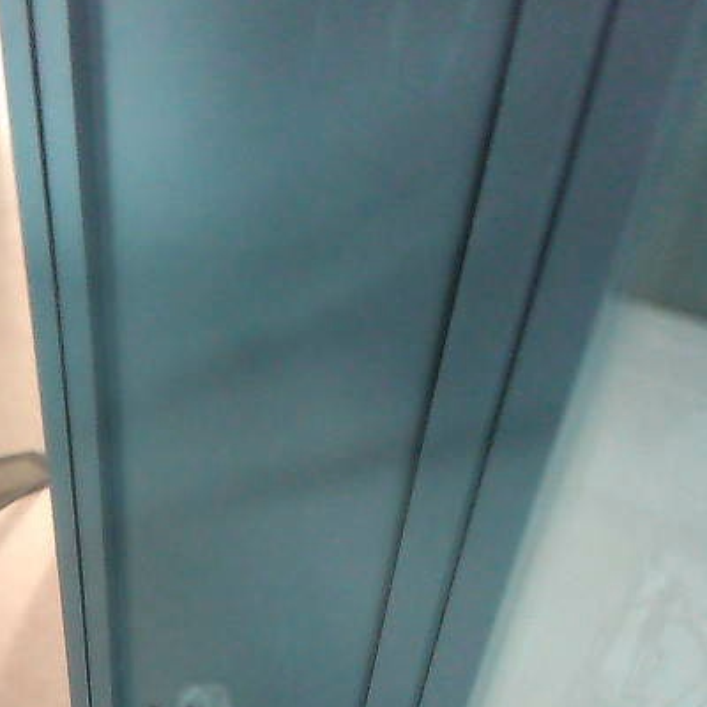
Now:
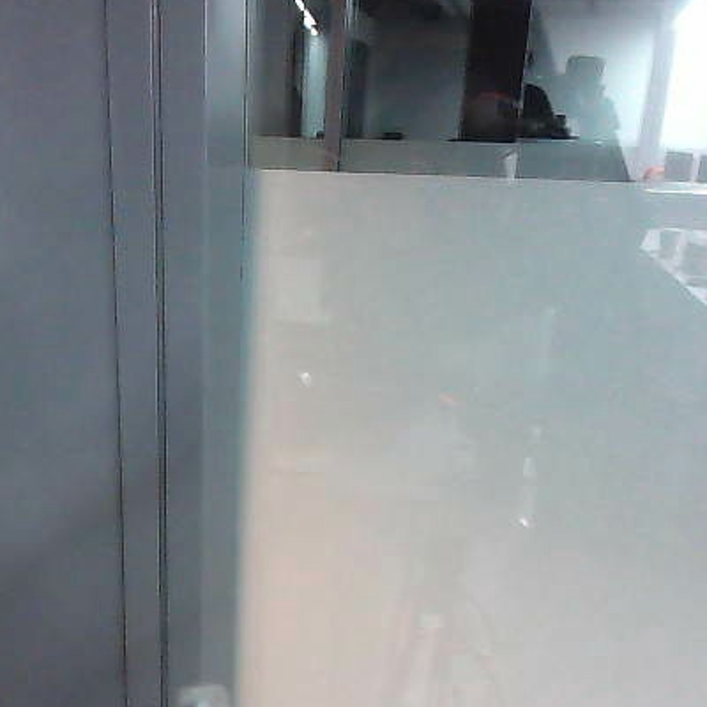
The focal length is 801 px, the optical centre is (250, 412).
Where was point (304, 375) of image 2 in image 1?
[642, 574]
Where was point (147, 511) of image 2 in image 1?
[408, 663]
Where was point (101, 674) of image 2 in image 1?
out of view
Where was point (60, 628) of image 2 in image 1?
[289, 705]
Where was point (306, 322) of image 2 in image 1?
[663, 520]
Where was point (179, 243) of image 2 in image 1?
[521, 431]
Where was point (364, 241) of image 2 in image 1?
out of view
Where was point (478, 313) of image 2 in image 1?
out of view
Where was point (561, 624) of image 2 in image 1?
out of view
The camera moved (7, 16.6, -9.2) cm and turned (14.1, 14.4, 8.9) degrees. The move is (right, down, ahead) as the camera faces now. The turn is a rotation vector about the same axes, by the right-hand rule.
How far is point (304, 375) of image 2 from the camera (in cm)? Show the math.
In image 1: (642, 574)
Lens distortion: small
Without the rotation = (642, 574) rotated by (-14.1, -14.4, -8.9) degrees = (468, 720)
Shift in y = 720 - 375 = 345 px
Pixels from centre = 720 - 412 = 308 px
Depth = (focal length × move down - pixels from centre × move ahead) / shift = (801 × 16.6 - 308 × (-9.2)) / 345 = (13296.6 - (-2833.6)) / 345 = 16130.2 / 345 = 46.8 cm
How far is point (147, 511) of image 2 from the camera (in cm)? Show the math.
In image 1: (408, 663)
Lens distortion: small
Without the rotation = (408, 663) rotated by (-14.1, -14.4, -8.9) degrees = (267, 878)
Shift in y = 878 - 511 = 367 px
Pixels from centre = 878 - 412 = 466 px
Depth = (focal length × move down - pixels from centre × move ahead) / shift = (801 × 16.6 - 466 × (-9.2)) / 367 = (13296.6 - (-4287.2)) / 367 = 17583.8 / 367 = 47.9 cm
